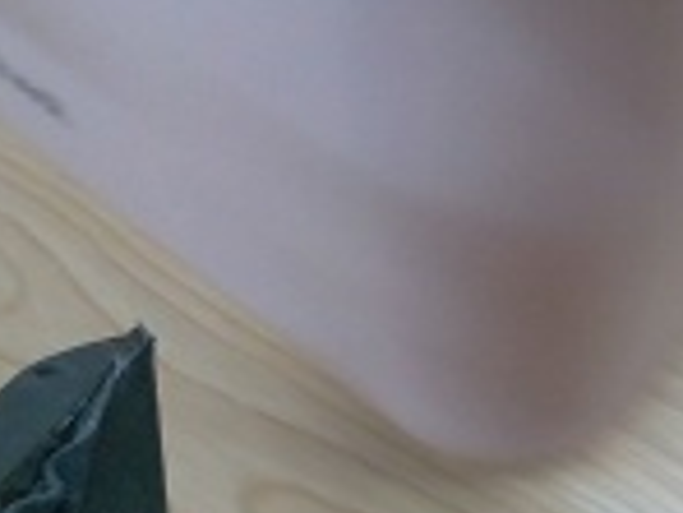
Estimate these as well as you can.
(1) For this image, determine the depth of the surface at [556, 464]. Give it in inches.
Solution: 5.6 inches from the camera.
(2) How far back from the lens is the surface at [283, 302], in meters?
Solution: It's about 0.158 meters away.
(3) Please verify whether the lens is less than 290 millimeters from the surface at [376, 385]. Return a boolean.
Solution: true
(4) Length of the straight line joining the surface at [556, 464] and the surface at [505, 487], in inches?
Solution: Somewhere around 0.3 inches.
